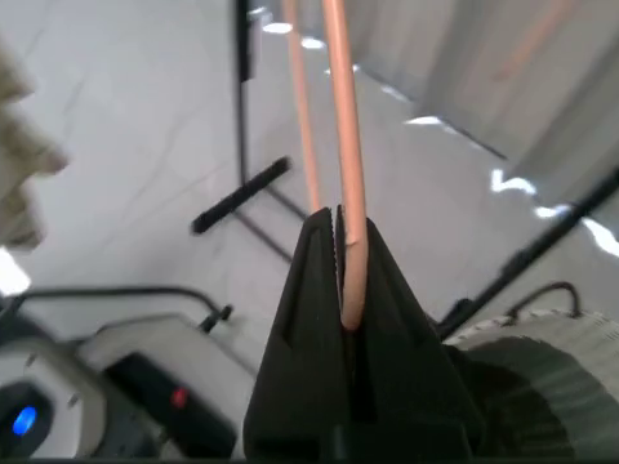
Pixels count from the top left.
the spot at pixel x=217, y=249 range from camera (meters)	1.24
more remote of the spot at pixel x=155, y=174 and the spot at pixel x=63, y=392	spot at pixel x=155, y=174
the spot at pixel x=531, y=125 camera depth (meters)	1.27
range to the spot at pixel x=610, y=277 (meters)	1.29
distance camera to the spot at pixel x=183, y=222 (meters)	1.27
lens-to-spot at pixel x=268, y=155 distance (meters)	1.43
